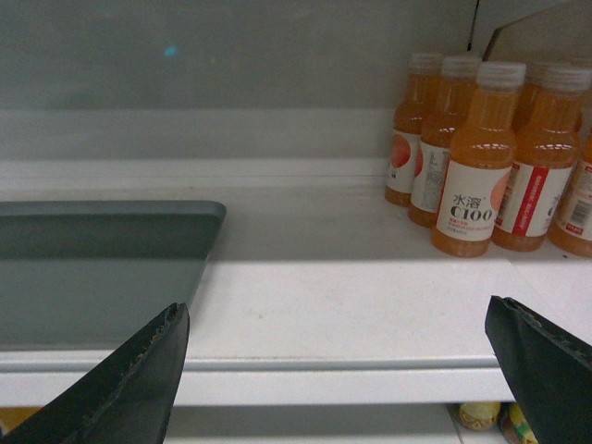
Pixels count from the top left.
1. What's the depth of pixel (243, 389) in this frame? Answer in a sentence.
In this image, the depth of pixel (243, 389) is roughly 27.8 centimetres.
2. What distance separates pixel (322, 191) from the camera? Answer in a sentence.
Seen from the camera, pixel (322, 191) lies at a depth of 57.3 centimetres.
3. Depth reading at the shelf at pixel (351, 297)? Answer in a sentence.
The camera sees the shelf at pixel (351, 297) at a depth of 35.3 centimetres.
